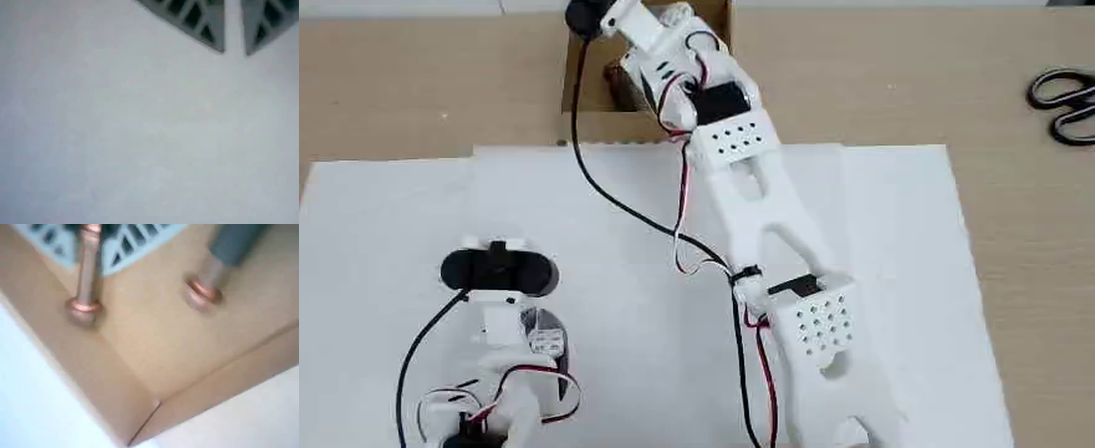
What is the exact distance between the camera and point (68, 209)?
0.22 meters

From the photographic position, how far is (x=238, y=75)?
18.1cm

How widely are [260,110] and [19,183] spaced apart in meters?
0.18

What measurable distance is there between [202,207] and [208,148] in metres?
0.05

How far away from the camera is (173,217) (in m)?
0.21

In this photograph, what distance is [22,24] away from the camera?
0.18 metres

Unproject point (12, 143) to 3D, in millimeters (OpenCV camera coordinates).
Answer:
(-102, 24, 208)

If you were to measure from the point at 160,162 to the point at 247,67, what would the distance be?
8.7 centimetres

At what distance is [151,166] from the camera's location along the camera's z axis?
0.668ft

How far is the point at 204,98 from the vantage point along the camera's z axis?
0.19m

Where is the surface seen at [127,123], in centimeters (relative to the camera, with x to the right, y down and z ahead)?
(-1.5, 0.8, 19.6)

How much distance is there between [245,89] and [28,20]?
0.15 meters

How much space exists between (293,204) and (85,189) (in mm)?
149

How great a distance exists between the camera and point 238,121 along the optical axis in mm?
189

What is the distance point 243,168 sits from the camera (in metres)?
0.20

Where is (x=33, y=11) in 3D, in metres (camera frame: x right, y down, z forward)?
(-0.076, -0.066, 0.181)

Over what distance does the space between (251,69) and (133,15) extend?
3.26 inches

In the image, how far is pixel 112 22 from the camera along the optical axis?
0.18 metres
